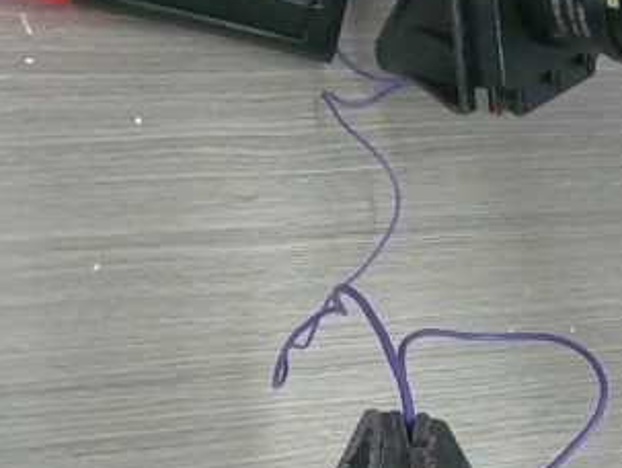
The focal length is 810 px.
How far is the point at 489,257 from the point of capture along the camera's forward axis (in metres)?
0.411

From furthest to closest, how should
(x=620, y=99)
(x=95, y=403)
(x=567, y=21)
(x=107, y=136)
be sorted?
(x=620, y=99) → (x=107, y=136) → (x=95, y=403) → (x=567, y=21)

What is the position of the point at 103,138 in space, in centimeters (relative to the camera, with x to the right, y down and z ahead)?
(-9.6, -4.4, 40.5)

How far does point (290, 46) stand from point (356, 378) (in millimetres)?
160

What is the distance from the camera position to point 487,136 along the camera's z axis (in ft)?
1.389

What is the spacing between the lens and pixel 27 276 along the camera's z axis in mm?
390

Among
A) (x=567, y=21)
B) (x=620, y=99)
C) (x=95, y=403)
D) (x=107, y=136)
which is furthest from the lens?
(x=620, y=99)

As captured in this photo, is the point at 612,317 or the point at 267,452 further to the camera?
the point at 612,317

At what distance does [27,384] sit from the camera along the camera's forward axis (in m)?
0.380

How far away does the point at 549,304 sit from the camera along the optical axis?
40.8cm

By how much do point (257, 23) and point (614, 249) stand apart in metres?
0.213

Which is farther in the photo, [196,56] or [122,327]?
[196,56]

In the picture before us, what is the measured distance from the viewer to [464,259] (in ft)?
1.342

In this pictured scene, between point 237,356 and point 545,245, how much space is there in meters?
0.168

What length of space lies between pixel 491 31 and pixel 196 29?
180mm

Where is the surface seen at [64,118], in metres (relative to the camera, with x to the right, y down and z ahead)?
(-0.113, -0.053, 0.406)

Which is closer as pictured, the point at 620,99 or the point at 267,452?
the point at 267,452

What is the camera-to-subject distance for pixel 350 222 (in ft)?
1.337

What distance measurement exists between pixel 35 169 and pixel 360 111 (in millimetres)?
156

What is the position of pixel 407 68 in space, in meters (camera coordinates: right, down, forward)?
(0.043, -0.072, 0.364)

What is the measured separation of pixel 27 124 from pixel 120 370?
0.401 feet

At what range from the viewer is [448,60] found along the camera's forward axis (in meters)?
0.337

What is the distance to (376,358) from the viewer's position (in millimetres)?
395
